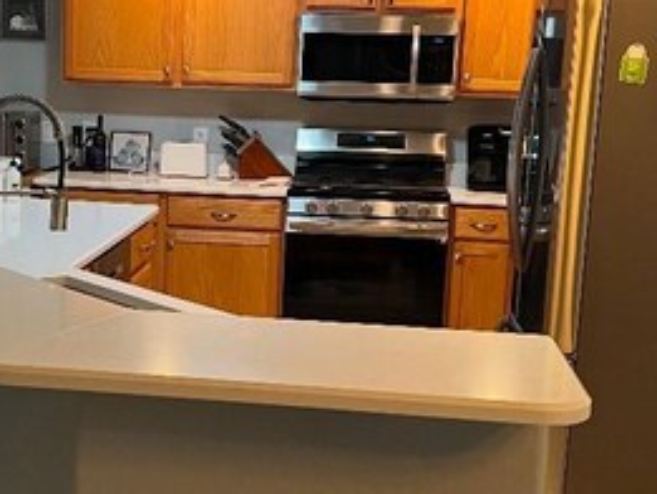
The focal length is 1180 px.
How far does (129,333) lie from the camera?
6.10ft

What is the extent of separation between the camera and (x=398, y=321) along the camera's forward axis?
565 cm

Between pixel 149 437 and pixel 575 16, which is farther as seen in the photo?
pixel 575 16

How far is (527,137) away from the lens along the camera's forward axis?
379cm

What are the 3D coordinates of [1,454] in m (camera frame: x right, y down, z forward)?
(-0.55, 0.35, 1.94)

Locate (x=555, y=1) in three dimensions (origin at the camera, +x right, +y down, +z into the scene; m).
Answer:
(0.67, -0.74, 3.67)

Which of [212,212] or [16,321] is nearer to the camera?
[16,321]

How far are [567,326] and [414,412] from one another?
2009 mm

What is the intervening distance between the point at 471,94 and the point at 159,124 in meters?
1.64

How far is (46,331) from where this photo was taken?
1.85 metres

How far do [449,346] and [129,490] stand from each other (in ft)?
1.80

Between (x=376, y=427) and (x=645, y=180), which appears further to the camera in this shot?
(x=645, y=180)

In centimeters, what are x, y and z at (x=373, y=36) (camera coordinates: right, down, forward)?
(21, -101, 574)

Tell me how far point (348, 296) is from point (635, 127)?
2341 millimetres

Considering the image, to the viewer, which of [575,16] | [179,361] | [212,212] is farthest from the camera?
[212,212]

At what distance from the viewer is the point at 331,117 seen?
6210 mm

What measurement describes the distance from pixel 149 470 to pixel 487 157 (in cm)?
446

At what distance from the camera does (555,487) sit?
11.9ft

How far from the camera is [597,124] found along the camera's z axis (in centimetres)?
348

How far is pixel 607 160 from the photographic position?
3.49 metres

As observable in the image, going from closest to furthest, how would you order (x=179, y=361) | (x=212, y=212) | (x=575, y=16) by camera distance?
(x=179, y=361) < (x=575, y=16) < (x=212, y=212)

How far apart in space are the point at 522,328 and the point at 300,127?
265cm

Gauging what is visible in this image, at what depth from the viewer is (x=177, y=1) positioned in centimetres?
582
